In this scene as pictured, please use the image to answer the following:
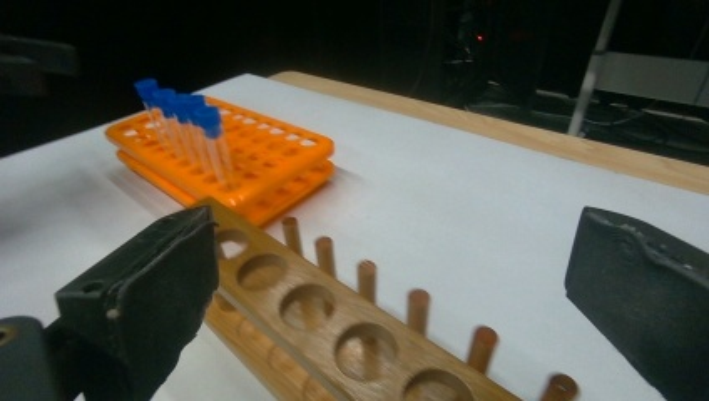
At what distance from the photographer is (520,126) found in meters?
0.484

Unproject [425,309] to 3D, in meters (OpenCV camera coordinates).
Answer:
(0.031, 0.048, 0.159)

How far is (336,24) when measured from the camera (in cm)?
164.5

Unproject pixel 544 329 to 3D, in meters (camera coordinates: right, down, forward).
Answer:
(0.119, 0.081, 0.225)

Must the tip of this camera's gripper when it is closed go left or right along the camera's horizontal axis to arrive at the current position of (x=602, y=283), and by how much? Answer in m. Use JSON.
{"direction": "right", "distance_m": 0.043}

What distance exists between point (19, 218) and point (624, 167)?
0.624m

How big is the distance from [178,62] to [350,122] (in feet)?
3.127

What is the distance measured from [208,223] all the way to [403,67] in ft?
5.447

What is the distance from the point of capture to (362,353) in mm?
134

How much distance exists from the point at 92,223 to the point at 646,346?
406 millimetres

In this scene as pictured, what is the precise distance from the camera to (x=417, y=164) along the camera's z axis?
387mm

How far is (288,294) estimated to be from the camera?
15.3 centimetres

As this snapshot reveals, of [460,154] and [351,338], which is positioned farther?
[460,154]

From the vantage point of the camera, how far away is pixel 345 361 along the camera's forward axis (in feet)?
0.426

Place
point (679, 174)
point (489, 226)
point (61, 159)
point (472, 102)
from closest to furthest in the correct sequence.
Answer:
1. point (489, 226)
2. point (679, 174)
3. point (61, 159)
4. point (472, 102)

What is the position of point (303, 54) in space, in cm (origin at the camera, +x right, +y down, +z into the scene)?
(-24.0, -69.6, 173.0)

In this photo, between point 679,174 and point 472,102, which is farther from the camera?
point 472,102

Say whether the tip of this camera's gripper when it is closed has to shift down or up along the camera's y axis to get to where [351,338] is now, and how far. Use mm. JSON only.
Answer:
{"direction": "down", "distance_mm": 47}

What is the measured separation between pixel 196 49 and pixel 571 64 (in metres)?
1.808

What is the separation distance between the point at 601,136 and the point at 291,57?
1.447 meters

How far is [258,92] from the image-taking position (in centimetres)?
59.3

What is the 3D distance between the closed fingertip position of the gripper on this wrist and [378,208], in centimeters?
22.0

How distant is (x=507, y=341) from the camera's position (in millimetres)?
220

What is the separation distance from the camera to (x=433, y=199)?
33.8 cm

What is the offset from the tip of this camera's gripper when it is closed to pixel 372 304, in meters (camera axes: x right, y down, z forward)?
(-0.002, 0.036, 0.033)

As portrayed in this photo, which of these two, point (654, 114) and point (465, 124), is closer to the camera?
point (465, 124)

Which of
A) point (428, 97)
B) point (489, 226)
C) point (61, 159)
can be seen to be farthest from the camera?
point (428, 97)
